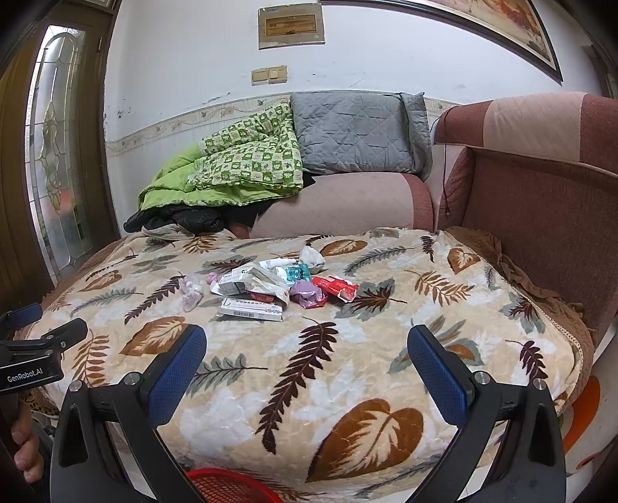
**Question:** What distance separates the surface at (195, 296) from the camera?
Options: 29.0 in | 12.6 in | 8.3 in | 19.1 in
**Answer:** 19.1 in

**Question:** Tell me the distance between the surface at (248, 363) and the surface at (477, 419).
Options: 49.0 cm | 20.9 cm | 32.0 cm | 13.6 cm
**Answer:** 32.0 cm

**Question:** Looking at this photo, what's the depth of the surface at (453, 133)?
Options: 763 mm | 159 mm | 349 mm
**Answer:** 763 mm

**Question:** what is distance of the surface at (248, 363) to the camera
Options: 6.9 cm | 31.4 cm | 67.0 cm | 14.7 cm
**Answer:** 31.4 cm

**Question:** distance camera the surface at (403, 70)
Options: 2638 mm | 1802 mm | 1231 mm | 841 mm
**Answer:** 841 mm

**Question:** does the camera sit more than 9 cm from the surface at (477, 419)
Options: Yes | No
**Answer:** No

